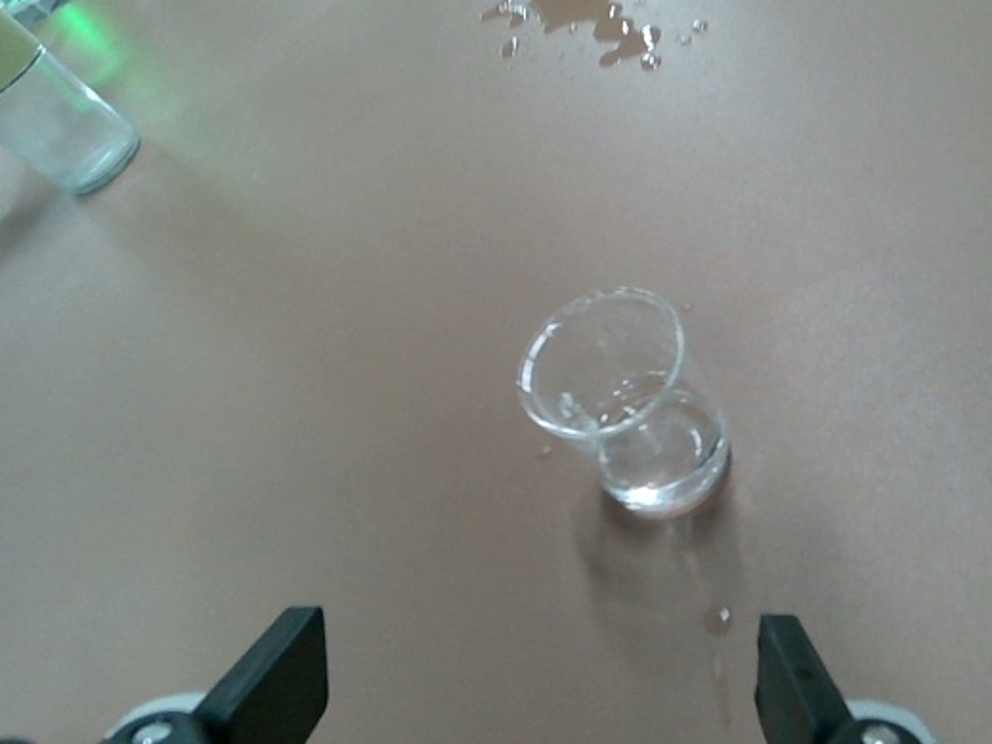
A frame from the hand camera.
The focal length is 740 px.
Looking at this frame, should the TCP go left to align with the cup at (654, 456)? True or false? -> False
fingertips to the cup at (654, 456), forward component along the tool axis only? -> 8.1 centimetres
